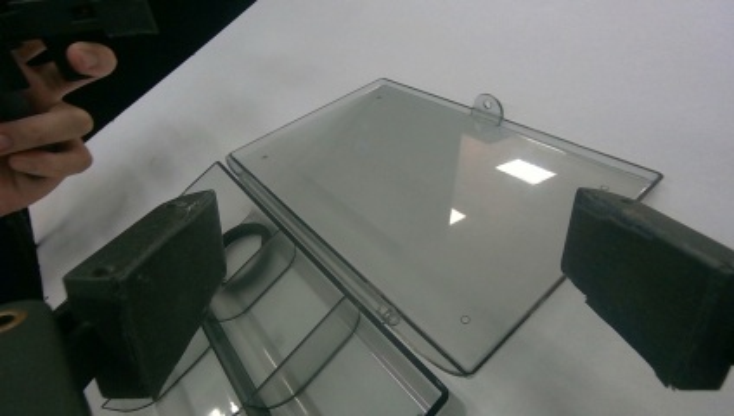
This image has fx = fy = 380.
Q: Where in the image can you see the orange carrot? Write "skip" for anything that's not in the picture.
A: skip
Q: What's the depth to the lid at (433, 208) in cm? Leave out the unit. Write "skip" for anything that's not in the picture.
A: 19.5
